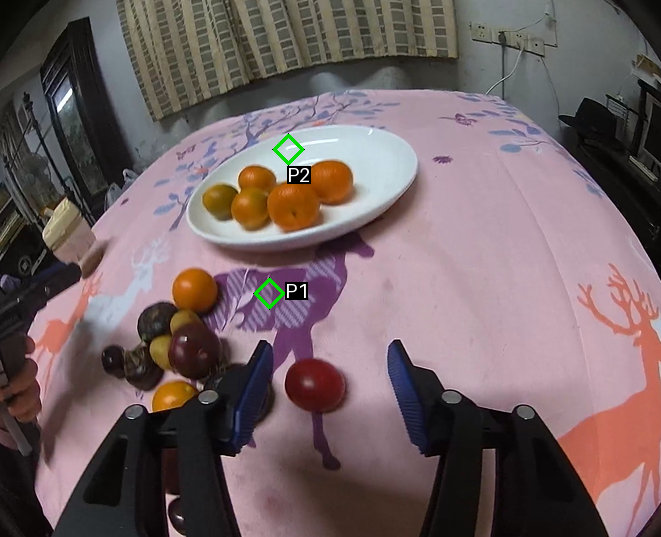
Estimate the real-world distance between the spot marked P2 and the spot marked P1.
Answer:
0.247 m
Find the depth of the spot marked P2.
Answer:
0.350 m
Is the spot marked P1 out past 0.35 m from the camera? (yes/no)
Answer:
no
